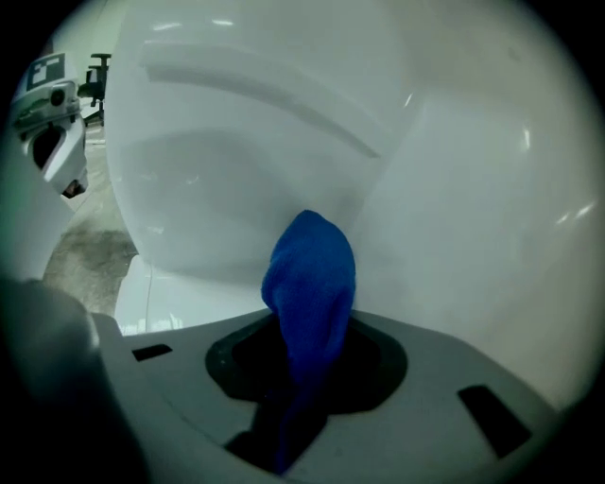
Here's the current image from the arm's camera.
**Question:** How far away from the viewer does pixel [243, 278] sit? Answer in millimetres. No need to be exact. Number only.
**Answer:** 106

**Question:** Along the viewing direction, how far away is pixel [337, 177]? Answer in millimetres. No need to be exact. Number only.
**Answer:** 84

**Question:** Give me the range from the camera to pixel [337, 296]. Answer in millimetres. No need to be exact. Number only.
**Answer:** 83

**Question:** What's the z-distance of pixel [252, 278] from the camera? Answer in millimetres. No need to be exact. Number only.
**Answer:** 108

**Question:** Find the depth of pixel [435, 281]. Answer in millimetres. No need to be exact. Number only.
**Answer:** 62

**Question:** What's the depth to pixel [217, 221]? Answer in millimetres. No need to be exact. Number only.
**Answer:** 78

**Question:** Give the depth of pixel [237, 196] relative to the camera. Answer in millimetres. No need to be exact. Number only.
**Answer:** 73

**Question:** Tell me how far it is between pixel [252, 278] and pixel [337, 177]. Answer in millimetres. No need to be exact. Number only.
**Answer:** 97

